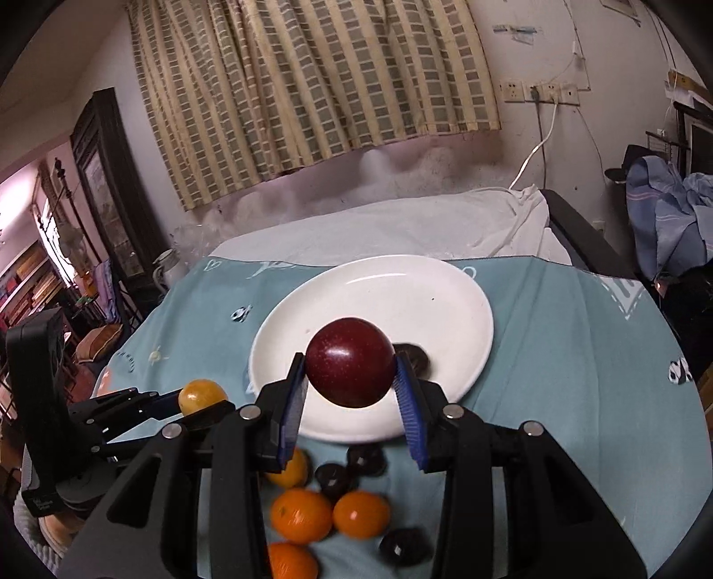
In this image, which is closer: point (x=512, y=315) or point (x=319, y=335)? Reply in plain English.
The nearer one is point (x=319, y=335).
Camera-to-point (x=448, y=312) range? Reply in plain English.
290 millimetres or so.
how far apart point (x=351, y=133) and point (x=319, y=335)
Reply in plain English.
I'd say 978 millimetres.
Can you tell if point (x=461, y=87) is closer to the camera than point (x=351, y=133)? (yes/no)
yes
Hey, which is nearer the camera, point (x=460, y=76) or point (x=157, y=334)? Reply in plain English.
Closer: point (x=157, y=334)
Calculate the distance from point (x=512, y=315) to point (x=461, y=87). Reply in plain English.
Somewhere around 808 millimetres.
